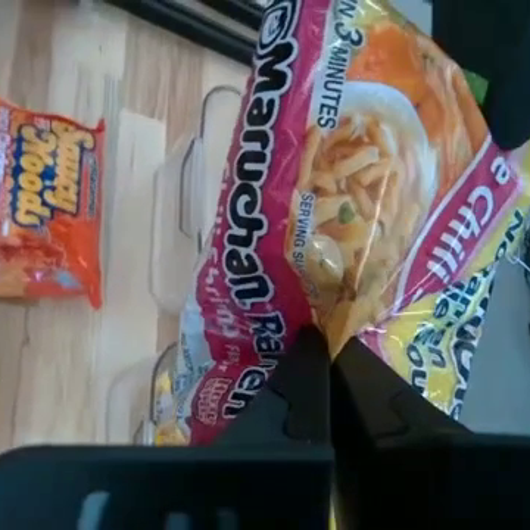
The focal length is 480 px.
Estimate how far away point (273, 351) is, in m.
0.10
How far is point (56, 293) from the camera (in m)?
0.34
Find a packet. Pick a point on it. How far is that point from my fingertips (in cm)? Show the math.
Where the fingertips would meet: at (318, 349), depth ~ 10.9 cm
Packet: at (6, 245), depth ~ 30.6 cm
Forward = object depth - fingertip depth = 30.6 - 10.9 = 19.7 cm
Right of the fingertips ~ -18.3 cm
Down from the fingertips ~ -3.3 cm
Distance = sqrt(forward**2 + right**2 + down**2) = sqrt(19.7**2 + (-18.3)**2 + (-3.3)**2) = 27.1 cm
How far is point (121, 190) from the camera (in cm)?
39.8
